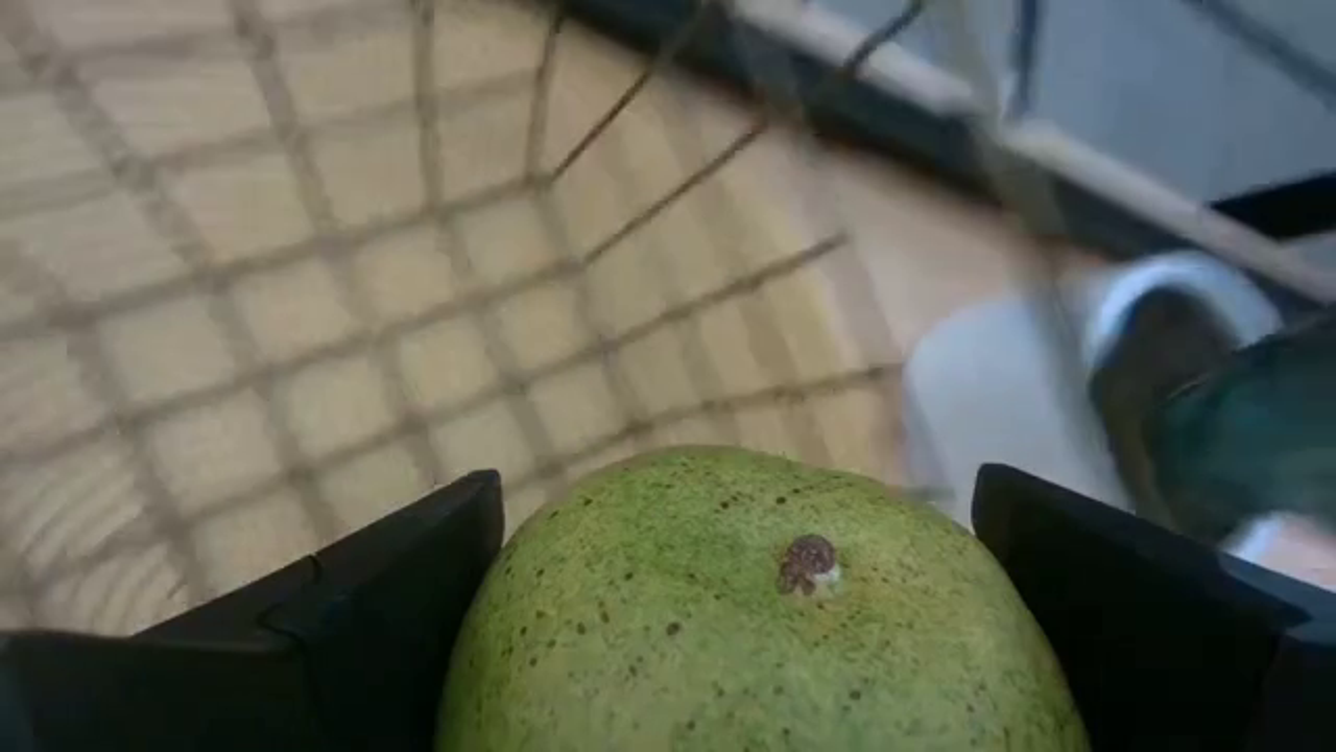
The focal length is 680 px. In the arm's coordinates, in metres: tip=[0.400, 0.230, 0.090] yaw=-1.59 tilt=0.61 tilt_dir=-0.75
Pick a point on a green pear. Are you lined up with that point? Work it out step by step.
Green pear: pixel (762, 606)
Where the gripper would land if it went straight down: (736, 501)
Gap right in the picture ≈ -0.019 m (measured in the arm's xy plane; from this camera angle, the point appears right of the landing spot)
Gap up in the picture ≈ -0.007 m
Picture right, in the arm's axes = (cos(yaw), sin(yaw)) = (cos(-1.59), sin(-1.59)) = (-0.019, -1.000)
Picture up, in the arm's axes = (-sin(yaw), cos(yaw)) = (1.000, -0.019)
Move = gap right × picture right + gap up × picture up = -0.019 × (-0.019, -1.000) + (-0.007) × (1.000, -0.019) = (-0.007, 0.019) m
Goal = tip + move = (0.400, 0.230) + (-0.007, 0.019) = (0.393, 0.249) m
Length of the move = √((-0.007)² + 0.019²) = 0.02025 m
Lined up (within 0.02 m)? 0.02025 ≥ 0.02, so no
